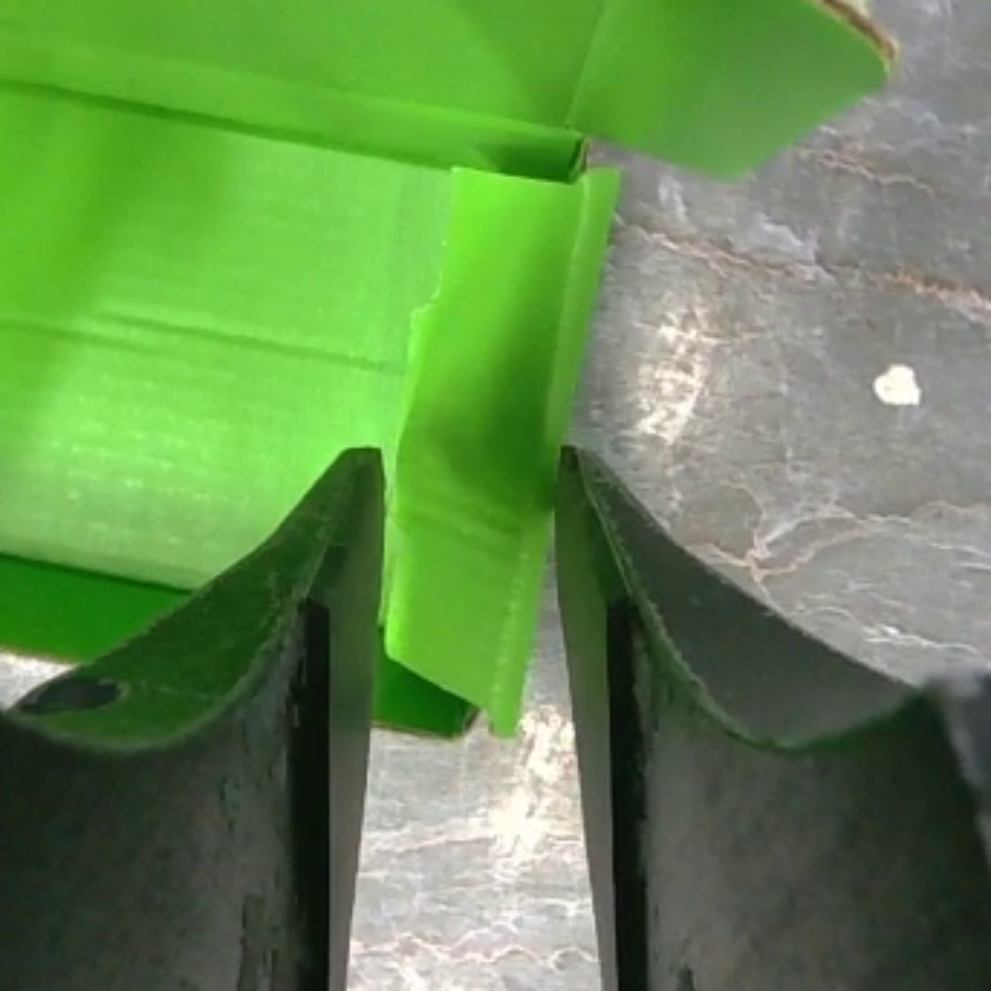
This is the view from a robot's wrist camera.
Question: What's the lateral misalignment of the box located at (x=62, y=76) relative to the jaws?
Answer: left by 5.7 cm

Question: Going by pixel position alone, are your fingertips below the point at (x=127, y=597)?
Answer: no

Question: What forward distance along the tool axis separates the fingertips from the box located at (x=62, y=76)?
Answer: 5.1 cm

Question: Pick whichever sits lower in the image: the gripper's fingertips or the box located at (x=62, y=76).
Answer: the gripper's fingertips

